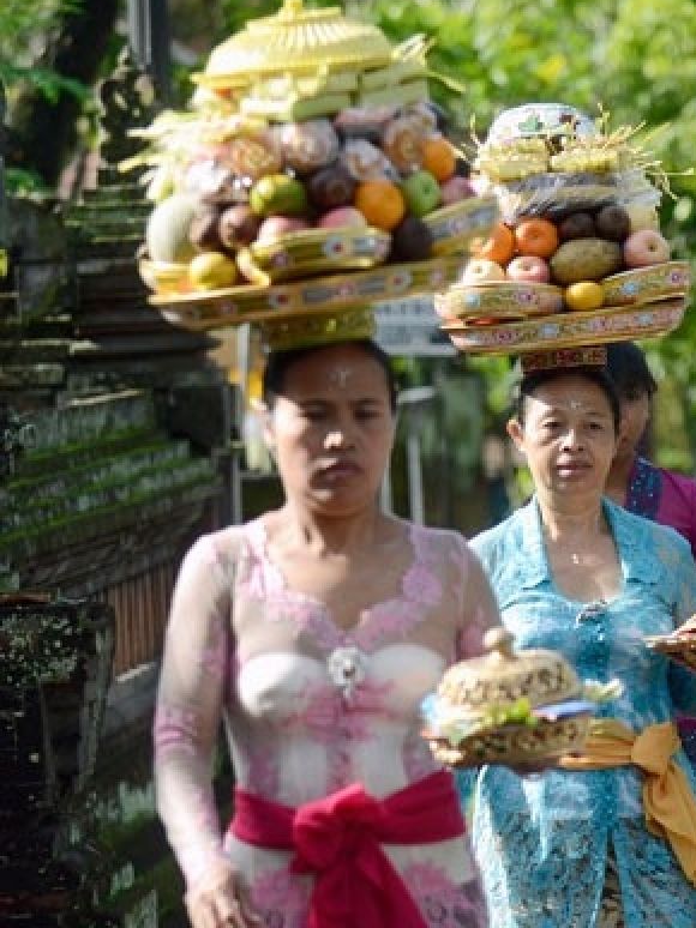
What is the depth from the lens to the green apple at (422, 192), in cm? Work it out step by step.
Edge pixels: (412, 170), (432, 212)
Real size across the line of sight ≈ 7.9 cm
Size in pixels = sqrt((432 - 412)^2 + (212 - 170)^2) = 47 px
Focal length ≈ 5530 px
Depth = focal length * real size / size in pixels = 5530 * 7.9 / 47 = 929.5 cm
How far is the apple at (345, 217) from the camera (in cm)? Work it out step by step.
Edge pixels: (316, 223), (367, 221)
Real size across the line of sight ≈ 8.6 cm
Size in pixels = sqrt((367 - 316)^2 + (223 - 221)^2) = 51 px
Depth = focal length * real size / size in pixels = 5530 * 8.6 / 51 = 932.5 cm
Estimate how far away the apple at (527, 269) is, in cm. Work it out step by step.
Edge pixels: (505, 269), (549, 271)
Real size across the line of sight ≈ 10.2 cm
Size in pixels = sqrt((549 - 505)^2 + (271 - 269)^2) = 44 px
Depth = focal length * real size / size in pixels = 5530 * 10.2 / 44 = 1282.0 cm
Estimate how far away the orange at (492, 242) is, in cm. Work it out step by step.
Edge pixels: (472, 251), (516, 251)
Real size across the line of sight ≈ 10.4 cm
Size in pixels = 516 - 472 = 44 px
Depth = focal length * real size / size in pixels = 5530 * 10.4 / 44 = 1307.1 cm
